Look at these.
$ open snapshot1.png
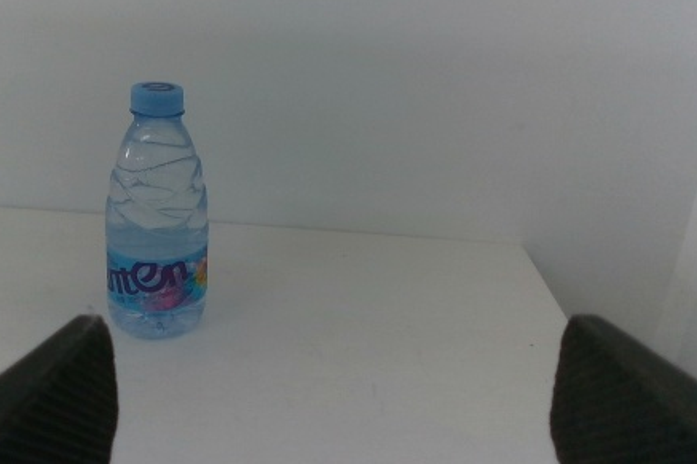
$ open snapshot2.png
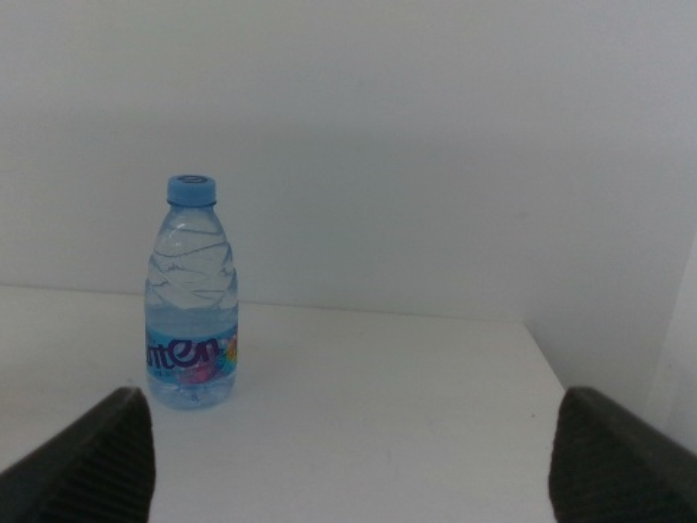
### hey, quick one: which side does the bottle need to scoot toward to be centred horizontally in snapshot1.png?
right

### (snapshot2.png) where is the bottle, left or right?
left

